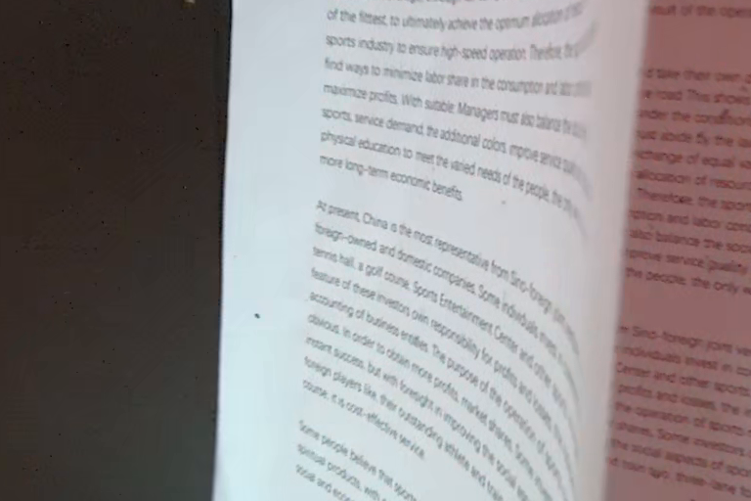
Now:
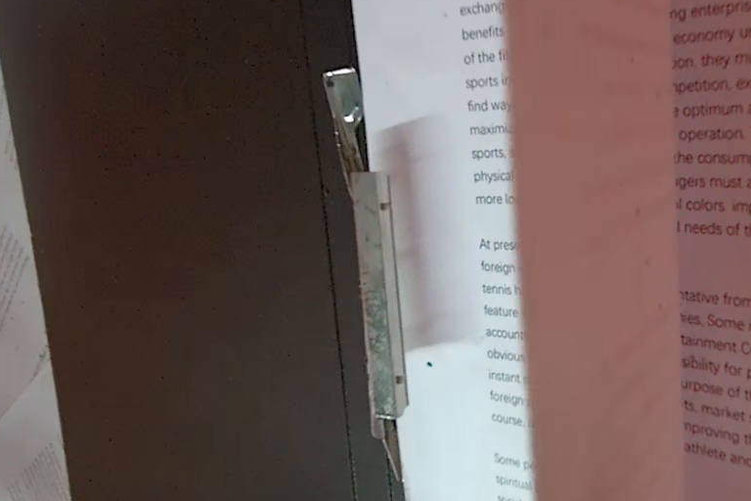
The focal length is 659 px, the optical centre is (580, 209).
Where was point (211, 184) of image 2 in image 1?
[84, 179]
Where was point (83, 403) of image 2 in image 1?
out of view
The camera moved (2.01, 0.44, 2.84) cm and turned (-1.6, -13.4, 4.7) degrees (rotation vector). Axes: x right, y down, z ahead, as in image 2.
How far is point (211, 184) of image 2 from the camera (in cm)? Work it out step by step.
In image 1: (84, 179)
Lens distortion: small
With the camera's turn undone = (84, 179) rotated by (1.6, 13.4, -4.7) degrees = (291, 195)
Parallax in x = 291 − 211 = 80 px
Pixels from centre = 291 − 580 = -289 px
Depth = (focal length × move right − pixels from centre × move ahead) ÷ parallax = (659 × 2.01 − (-289) × 2.84) ÷ 80 = (1324.59 − (-820.76)) ÷ 80 = 2145.35 ÷ 80 = 26.8 cm
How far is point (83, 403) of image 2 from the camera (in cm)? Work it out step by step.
In image 1: out of view, so can't triangulate
Depth by eye ≈ 34.9 cm
